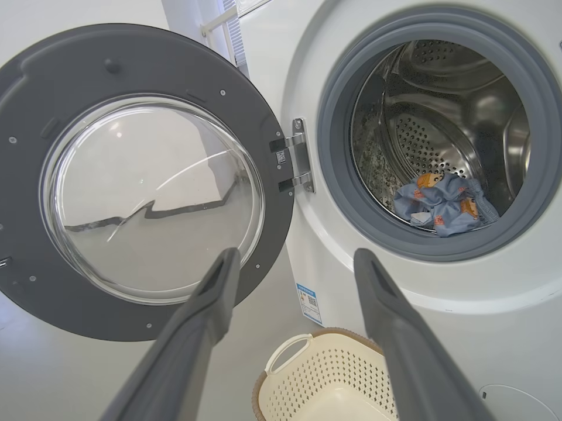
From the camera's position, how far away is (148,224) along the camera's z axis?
0.389m

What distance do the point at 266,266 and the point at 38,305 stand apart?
1.030ft

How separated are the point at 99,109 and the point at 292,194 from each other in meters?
0.303

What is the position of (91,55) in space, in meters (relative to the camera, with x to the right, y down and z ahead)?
(-0.214, -0.175, 0.316)

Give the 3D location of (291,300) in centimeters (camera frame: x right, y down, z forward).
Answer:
(3.2, 25.5, 80.5)

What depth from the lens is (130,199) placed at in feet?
1.209

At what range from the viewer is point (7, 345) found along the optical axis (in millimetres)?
859

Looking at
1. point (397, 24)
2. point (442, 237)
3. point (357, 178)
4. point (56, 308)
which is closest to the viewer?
point (397, 24)

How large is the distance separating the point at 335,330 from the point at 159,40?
517 millimetres

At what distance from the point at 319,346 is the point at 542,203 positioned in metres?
0.400

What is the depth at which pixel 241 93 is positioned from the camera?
414mm

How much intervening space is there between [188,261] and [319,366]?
1.028 feet

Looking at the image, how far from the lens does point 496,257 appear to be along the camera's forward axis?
338 mm

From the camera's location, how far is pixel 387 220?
1.608 ft

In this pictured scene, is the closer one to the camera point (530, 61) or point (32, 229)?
point (530, 61)

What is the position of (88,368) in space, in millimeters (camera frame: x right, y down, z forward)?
(-527, 432, 771)

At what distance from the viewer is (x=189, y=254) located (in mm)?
430

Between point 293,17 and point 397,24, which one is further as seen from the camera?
point 293,17

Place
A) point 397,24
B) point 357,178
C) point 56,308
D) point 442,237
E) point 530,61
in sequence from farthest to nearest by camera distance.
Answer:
1. point 357,178
2. point 442,237
3. point 56,308
4. point 397,24
5. point 530,61

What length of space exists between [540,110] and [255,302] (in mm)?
753

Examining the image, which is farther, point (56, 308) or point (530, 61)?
point (56, 308)

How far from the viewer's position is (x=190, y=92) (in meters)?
0.377

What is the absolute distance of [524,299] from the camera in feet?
1.053
